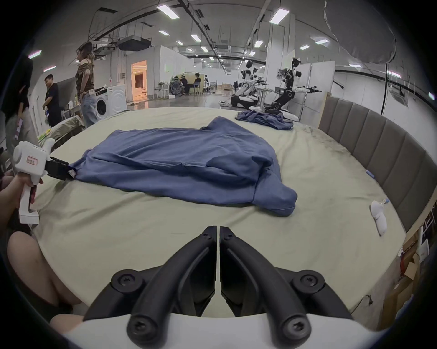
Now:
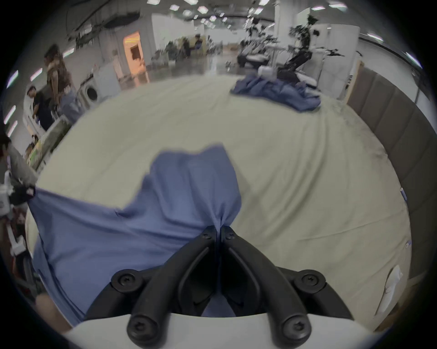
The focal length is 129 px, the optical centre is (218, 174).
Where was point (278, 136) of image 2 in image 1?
[265, 137]
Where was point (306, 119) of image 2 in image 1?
[282, 133]
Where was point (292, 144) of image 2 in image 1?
[273, 140]
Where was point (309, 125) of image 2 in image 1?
[284, 135]
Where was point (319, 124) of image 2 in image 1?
[291, 135]
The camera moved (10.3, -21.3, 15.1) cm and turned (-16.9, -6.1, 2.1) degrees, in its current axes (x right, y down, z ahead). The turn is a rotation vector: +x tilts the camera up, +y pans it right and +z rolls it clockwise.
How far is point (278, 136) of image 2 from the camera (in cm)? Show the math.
In image 1: (265, 137)
Lens distortion: too large to triangulate
Estimated depth ~ 26.1 cm
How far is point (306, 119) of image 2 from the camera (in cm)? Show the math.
In image 1: (282, 133)
Lens distortion: too large to triangulate
Estimated depth ~ 31.1 cm
